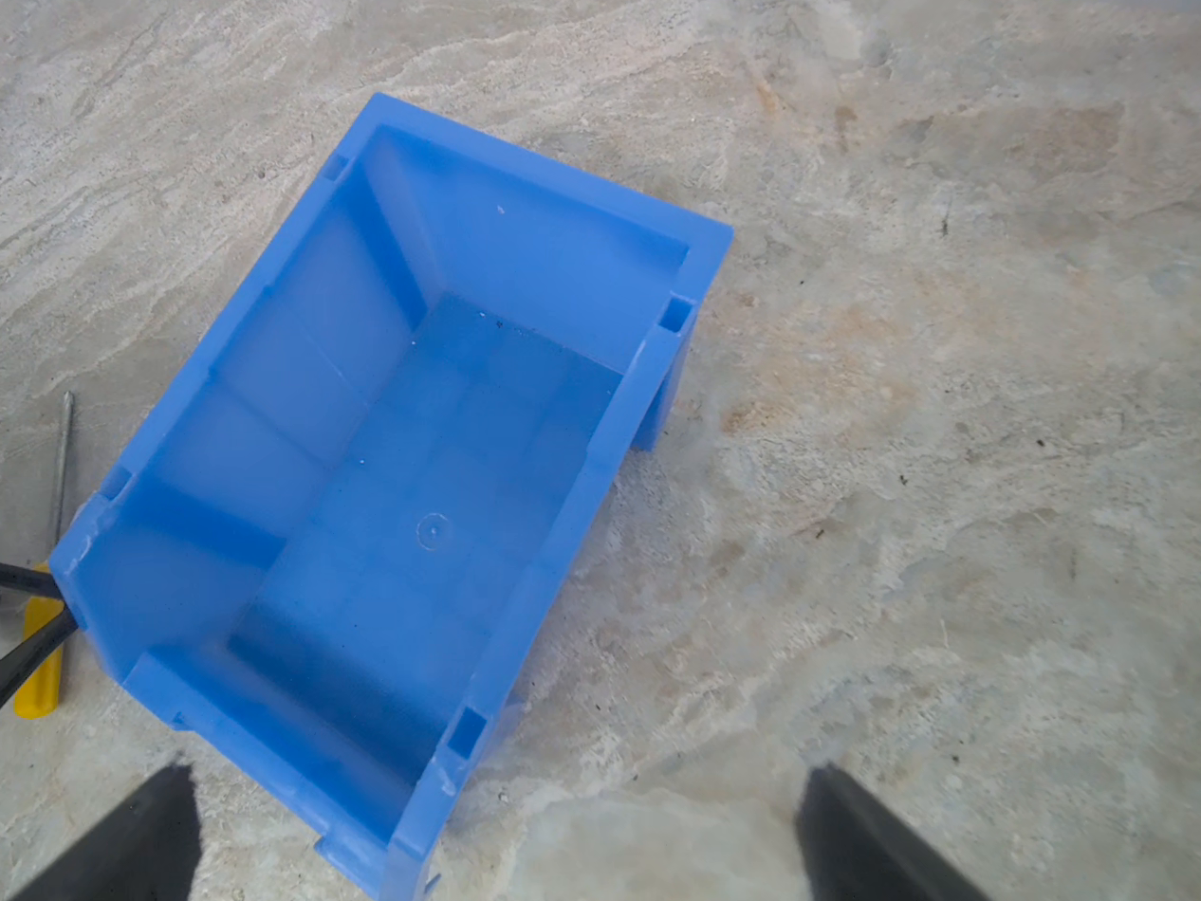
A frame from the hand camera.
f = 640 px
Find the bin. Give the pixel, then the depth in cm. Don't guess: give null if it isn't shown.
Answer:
(x=280, y=341), 25 centimetres
